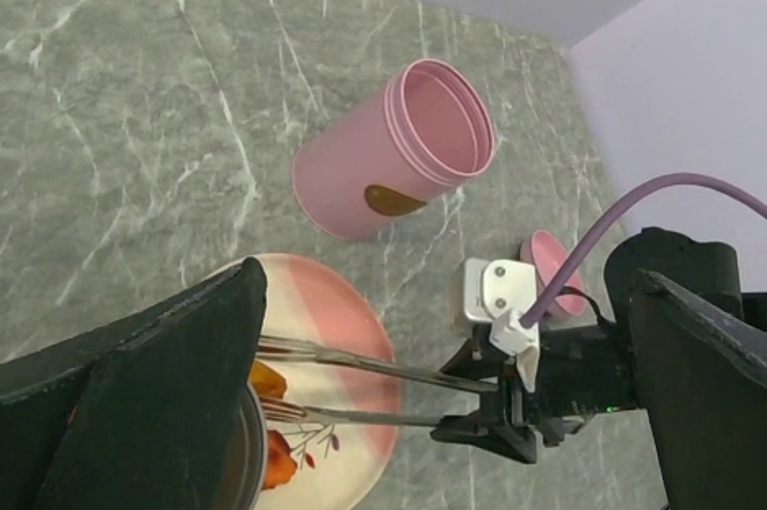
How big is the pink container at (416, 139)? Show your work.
True size ≈ 18.4 cm
Opposite edges: (312, 219), (477, 95)
Size in the image = √((477 - 312)² + (219 - 95)²) = 206 px
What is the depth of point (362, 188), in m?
0.533
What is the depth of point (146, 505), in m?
0.097
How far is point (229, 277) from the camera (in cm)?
13.2
